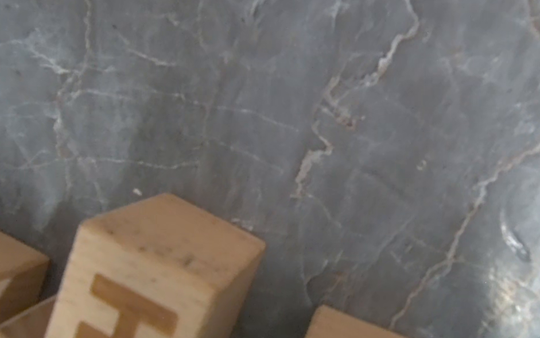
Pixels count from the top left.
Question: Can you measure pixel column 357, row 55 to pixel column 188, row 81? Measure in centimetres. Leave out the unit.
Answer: 4

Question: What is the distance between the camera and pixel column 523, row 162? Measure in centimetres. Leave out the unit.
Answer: 8

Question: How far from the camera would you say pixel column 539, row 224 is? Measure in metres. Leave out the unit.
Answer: 0.08

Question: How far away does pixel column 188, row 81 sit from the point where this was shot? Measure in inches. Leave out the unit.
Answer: 4

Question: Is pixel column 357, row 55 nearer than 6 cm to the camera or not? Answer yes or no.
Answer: No.

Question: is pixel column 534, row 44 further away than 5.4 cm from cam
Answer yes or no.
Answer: Yes.

